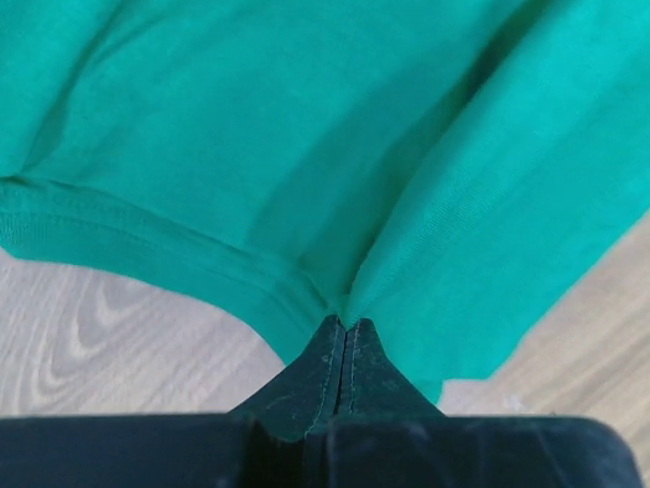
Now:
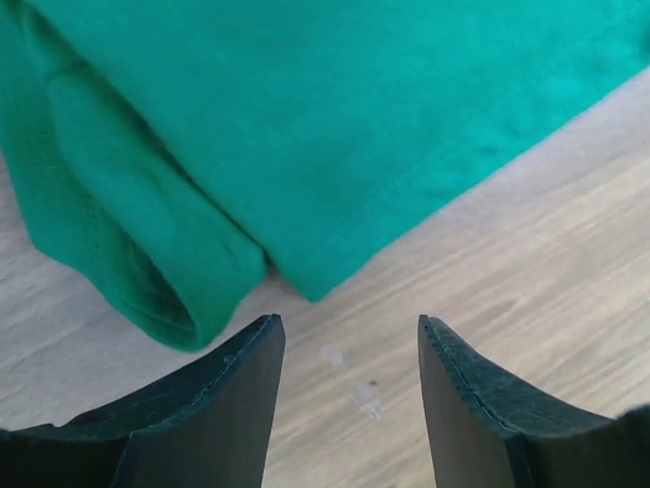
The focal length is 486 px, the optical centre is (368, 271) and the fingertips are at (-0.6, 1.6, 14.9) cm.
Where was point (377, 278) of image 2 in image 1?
[529, 350]
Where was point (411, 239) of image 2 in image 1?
[548, 318]
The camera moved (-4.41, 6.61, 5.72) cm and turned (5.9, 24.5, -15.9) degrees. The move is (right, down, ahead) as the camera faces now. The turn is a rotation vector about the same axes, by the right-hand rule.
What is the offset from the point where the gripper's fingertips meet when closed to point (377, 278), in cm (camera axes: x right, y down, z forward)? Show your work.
Match in image 1: (529, 350)
Lens distortion: small
With the camera's turn undone = (529, 350) rotated by (-5.9, -24.5, 15.9) degrees = (285, 411)
Parallax in y = 411 - 278 = 133 px
Pixels from centre = 411 - 271 = 140 px
Depth = (focal length * move down - pixels from centre * move ahead) / parallax = (486 * 6.61 - 140 * 5.72) / 133 = (3212.46 - 800.8) / 133 = 2411.66 / 133 = 18.1 cm
Right of the camera = (x - centre x) * depth / focal length = (377 - 368) * 18.1 / 486 = 0.3 cm
Down from the camera = (y - centre y) * depth / focal length = (278 - 271) * 18.1 / 486 = 0.3 cm
From the fingertips = (right, down, depth) - fingertips = (0.3, 0.3, 18.1) - (-0.6, 1.6, 14.9) = (0.9, -1.3, 3.2) cm
If I closed now, would that point be between the fingertips? no
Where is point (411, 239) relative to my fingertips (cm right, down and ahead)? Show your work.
Match in image 1: (548, 318)
Lens distortion: small
With the camera's turn undone = (548, 318) rotated by (-5.9, -24.5, 15.9) degrees = (310, 383)
Parallax in y = 383 - 239 = 144 px
Pixels from centre = 383 - 271 = 112 px
Depth = (focal length * move down - pixels from centre * move ahead) / parallax = (486 * 6.61 - 112 * 5.72) / 144 = (3212.46 - 640.64) / 144 = 2571.82 / 144 = 17.9 cm
Right of the camera = (x - centre x) * depth / focal length = (411 - 368) * 17.9 / 486 = 1.6 cm
Down from the camera = (y - centre y) * depth / focal length = (239 - 271) * 17.9 / 486 = -1.2 cm
From the fingertips = (right, down, depth) - fingertips = (1.6, -1.2, 17.9) - (-0.6, 1.6, 14.9) = (2.2, -2.8, 3.0) cm
If I closed now, would that point be between the fingertips? no
